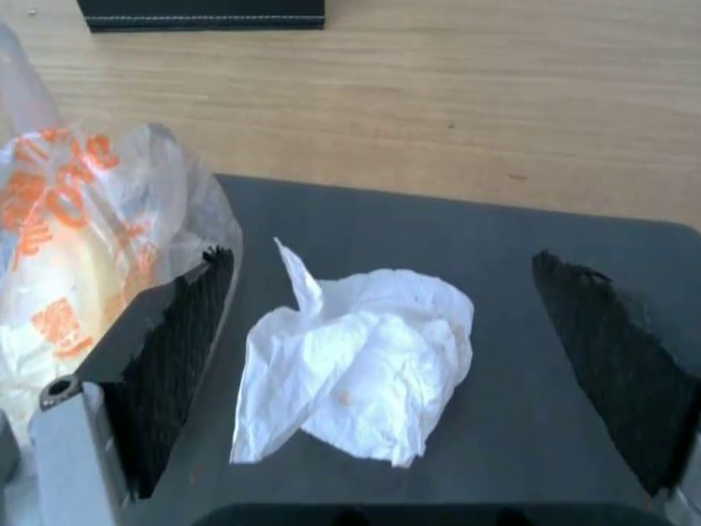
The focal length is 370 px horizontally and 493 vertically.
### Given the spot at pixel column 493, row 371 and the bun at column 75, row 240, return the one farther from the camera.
spot at pixel column 493, row 371

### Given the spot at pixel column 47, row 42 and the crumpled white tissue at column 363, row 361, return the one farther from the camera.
spot at pixel column 47, row 42

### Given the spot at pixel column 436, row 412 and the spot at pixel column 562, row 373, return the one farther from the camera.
spot at pixel column 562, row 373

